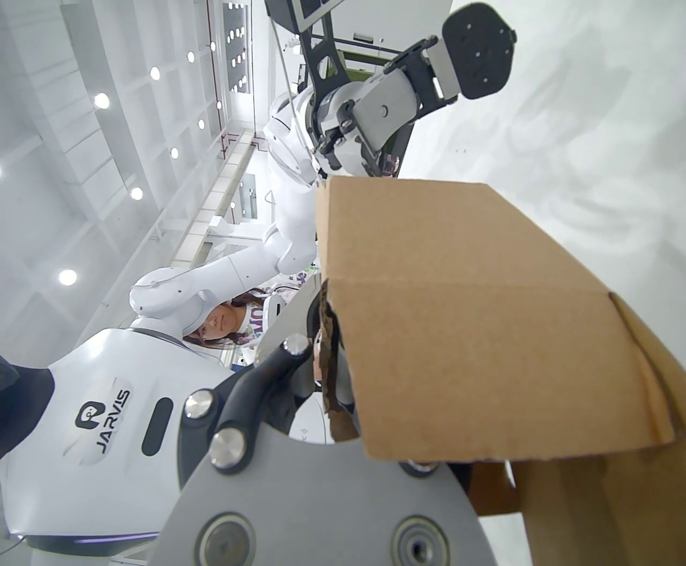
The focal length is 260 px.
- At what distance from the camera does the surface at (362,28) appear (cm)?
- The camera is 120.0 cm from the surface at (362,28).
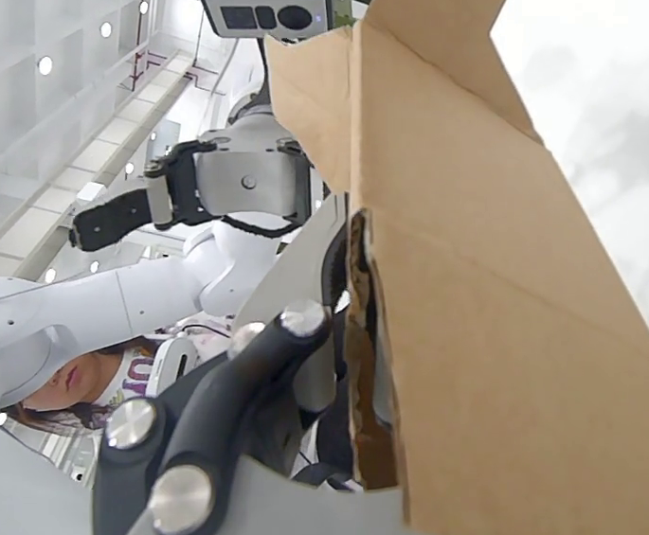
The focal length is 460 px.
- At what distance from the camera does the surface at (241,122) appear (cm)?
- The camera is 27.6 cm from the surface at (241,122).
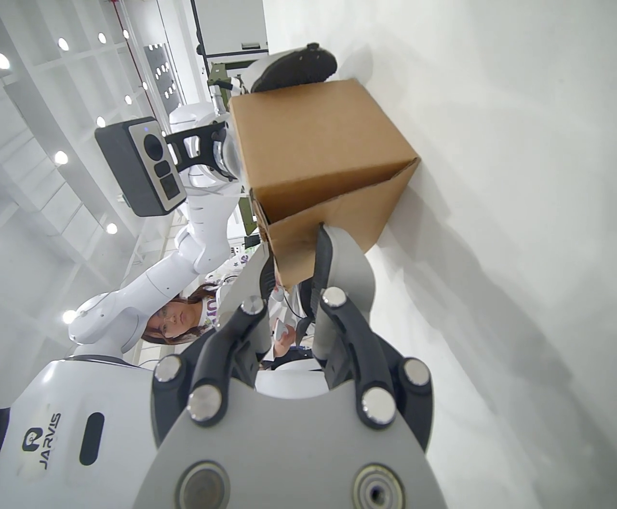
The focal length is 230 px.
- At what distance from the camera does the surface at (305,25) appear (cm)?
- The camera is 21.6 cm from the surface at (305,25).
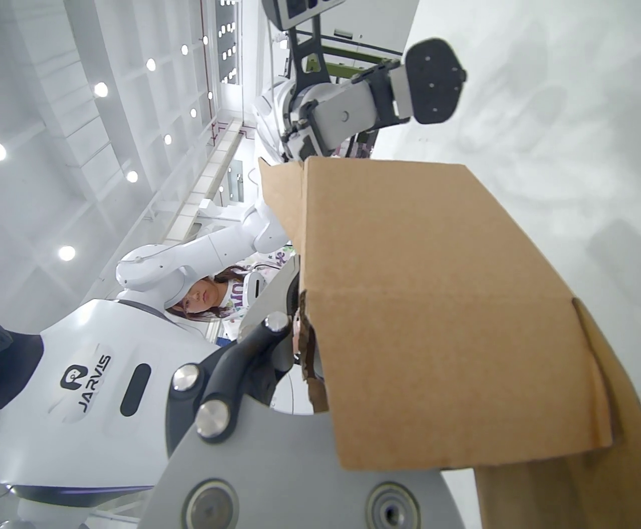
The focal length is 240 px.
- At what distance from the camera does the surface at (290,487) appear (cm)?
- The camera is 4.3 cm from the surface at (290,487).
